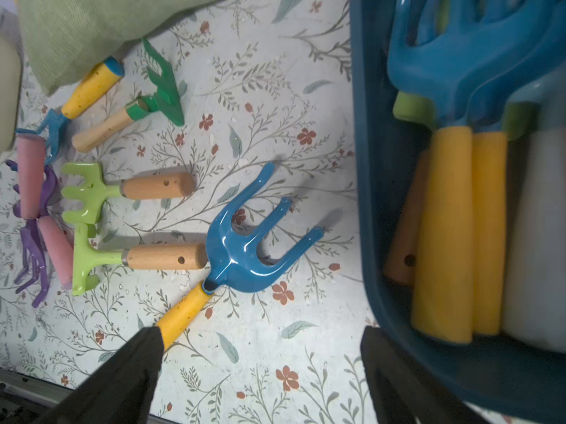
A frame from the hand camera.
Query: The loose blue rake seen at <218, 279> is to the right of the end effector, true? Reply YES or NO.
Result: NO
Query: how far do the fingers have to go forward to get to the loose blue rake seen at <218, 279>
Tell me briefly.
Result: Approx. 9.7 cm.
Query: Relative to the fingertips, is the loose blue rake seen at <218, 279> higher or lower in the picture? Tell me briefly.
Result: The loose blue rake seen at <218, 279> is higher in the picture.
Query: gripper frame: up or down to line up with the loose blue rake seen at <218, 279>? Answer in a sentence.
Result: Shift down.
